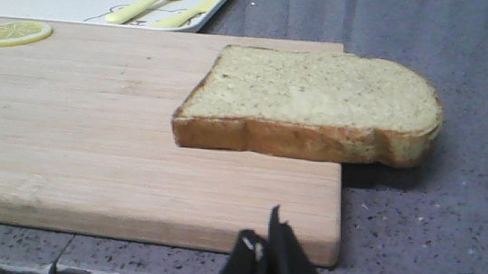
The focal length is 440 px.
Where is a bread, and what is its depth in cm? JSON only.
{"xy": [321, 106], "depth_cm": 24.7}
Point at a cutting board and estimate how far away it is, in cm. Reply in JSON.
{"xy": [77, 154], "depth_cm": 23.3}
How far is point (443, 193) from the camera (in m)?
0.237
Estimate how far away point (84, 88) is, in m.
0.300
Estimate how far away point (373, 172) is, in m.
0.253
